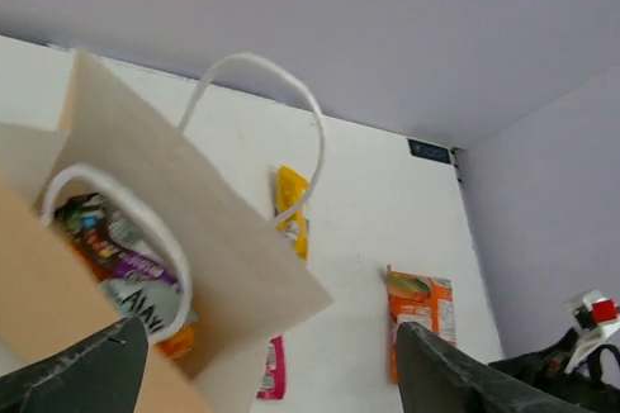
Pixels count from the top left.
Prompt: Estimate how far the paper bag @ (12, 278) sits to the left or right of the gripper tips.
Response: left by 162 millimetres

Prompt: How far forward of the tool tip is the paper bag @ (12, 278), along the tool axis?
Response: 106 millimetres

